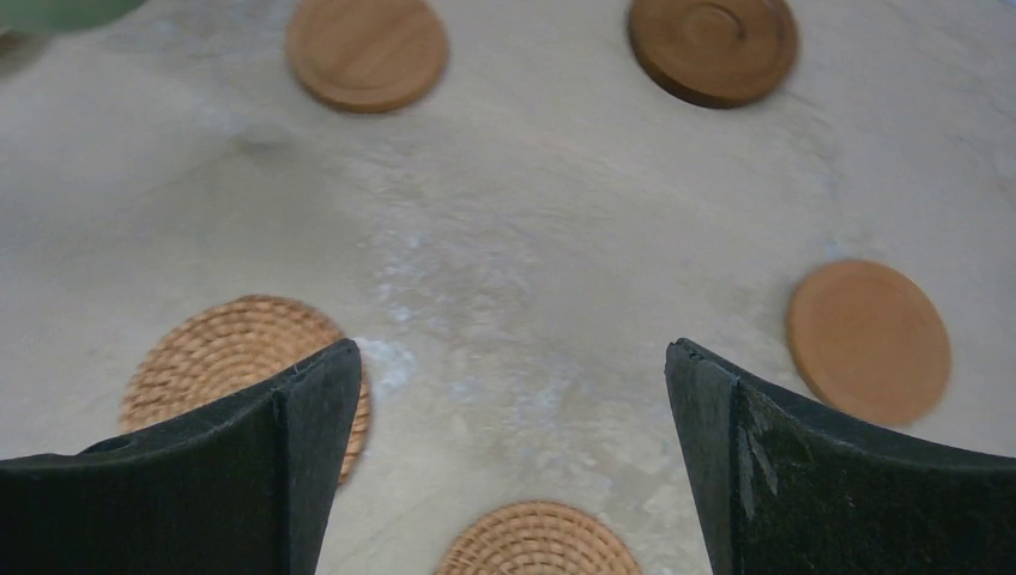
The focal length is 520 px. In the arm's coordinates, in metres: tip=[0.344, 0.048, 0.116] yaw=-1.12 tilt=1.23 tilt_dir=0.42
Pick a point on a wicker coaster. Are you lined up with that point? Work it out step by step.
Wicker coaster: pixel (240, 359)
Where the gripper would land if lowered straight down: (496, 401)
Error right in the picture ≈ -0.119 m
Error up in the picture ≈ 0.016 m
Picture right, in the arm's axes = (cos(yaw), sin(yaw)) = (cos(-1.12), sin(-1.12)) = (0.436, -0.900)
Picture up, in the arm's axes = (-sin(yaw), cos(yaw)) = (0.900, 0.436)
Move = error right × picture right + error up × picture up = -0.119 × (0.436, -0.900) + 0.016 × (0.900, 0.436) = (-0.037, 0.114) m
Target = tip + move = (0.344, 0.048) + (-0.037, 0.114) = (0.307, 0.162) m
Distance to move = √((-0.037)² + 0.114²) = 0.120 m
Lined up (within 0.02 m)? 0.120 ≥ 0.02, so no
